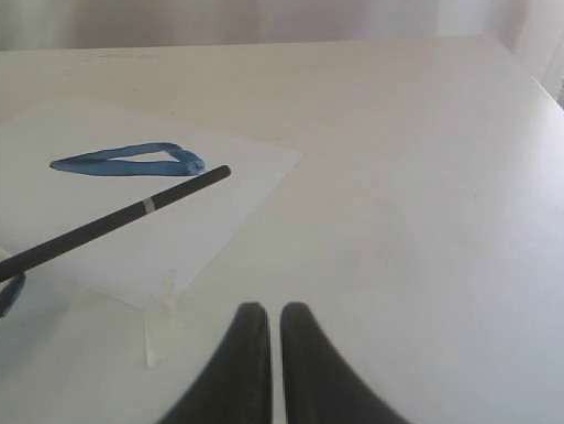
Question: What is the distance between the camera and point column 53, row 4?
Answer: roughly 77.0 cm

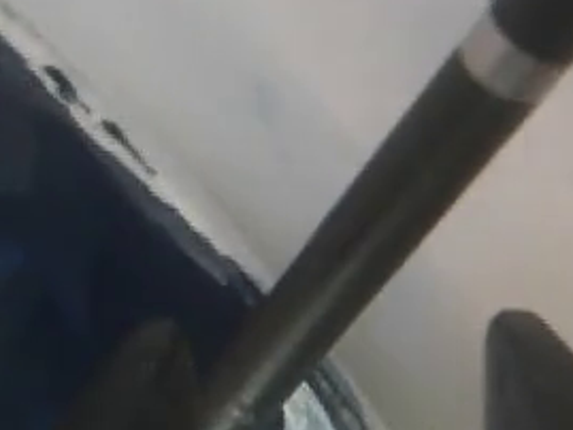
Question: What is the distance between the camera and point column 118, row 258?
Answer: roughly 18.0 cm

